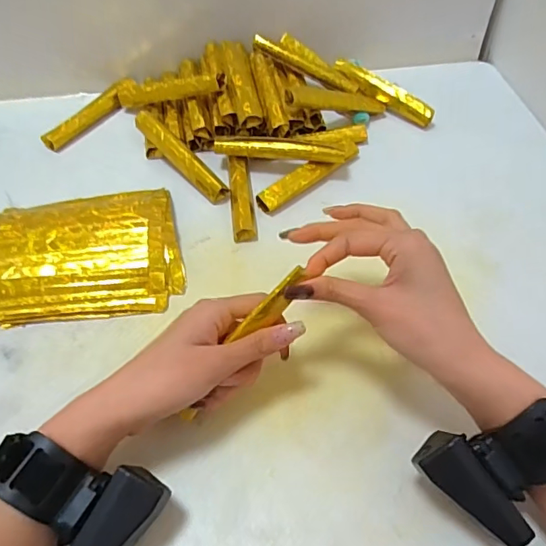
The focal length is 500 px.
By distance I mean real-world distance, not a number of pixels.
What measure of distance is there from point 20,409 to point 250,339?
0.606 feet

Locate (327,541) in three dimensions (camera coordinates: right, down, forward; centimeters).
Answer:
(3.4, 16.7, 31.0)

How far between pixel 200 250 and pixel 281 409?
170mm

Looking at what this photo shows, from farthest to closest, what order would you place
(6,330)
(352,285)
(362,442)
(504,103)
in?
(504,103)
(6,330)
(362,442)
(352,285)

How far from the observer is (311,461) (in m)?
0.341

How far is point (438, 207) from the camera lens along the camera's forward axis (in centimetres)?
49.6

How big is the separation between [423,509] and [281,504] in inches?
3.60

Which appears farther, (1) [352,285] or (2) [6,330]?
(2) [6,330]

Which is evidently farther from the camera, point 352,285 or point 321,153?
point 321,153

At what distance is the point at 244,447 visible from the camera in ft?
1.135

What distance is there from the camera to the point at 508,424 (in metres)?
0.278

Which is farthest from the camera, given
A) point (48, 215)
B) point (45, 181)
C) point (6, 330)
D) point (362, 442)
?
point (45, 181)

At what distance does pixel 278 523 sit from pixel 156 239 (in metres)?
0.244

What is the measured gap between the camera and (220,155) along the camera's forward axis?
0.534m

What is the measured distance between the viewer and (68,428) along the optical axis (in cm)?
28.2

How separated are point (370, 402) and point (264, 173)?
0.887 ft

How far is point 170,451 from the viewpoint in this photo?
340 millimetres

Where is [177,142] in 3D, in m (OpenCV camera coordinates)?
(-0.098, -0.133, 0.507)

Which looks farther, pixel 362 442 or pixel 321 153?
pixel 321 153

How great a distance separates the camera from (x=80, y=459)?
0.919 ft

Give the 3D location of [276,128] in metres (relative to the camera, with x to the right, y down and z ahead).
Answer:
(0.004, -0.145, 0.500)

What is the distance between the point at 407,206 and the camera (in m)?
0.497

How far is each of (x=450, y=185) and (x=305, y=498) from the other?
1.130ft
